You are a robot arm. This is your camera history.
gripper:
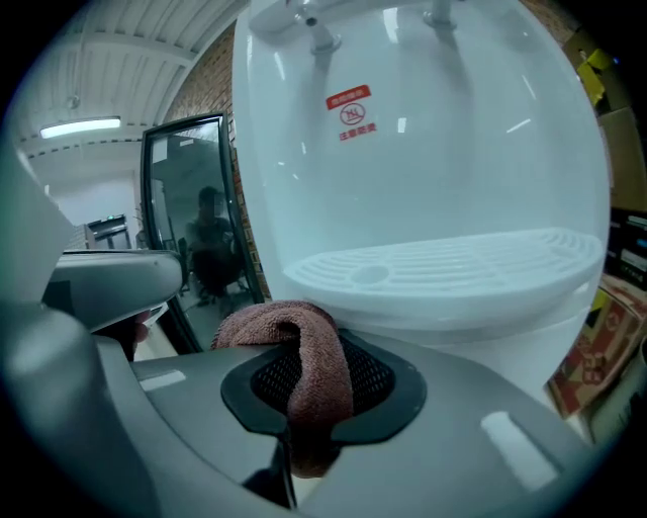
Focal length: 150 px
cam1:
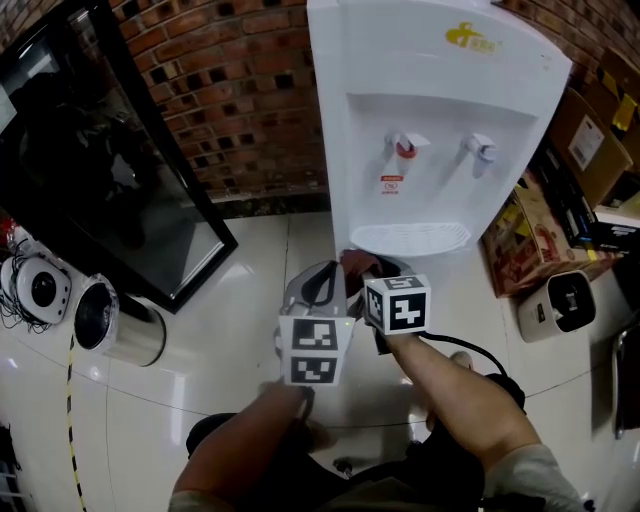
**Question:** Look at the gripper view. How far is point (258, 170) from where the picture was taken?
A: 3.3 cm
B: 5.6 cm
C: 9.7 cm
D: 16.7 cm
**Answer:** C

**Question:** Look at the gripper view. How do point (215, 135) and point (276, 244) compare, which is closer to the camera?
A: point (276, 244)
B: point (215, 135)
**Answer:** A

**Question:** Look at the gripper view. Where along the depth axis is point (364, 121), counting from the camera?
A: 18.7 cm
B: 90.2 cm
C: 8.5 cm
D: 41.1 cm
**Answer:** C

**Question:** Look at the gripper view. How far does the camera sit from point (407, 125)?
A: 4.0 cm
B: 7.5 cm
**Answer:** B

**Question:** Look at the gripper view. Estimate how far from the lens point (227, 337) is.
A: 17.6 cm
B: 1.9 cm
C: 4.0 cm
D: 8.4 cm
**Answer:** D

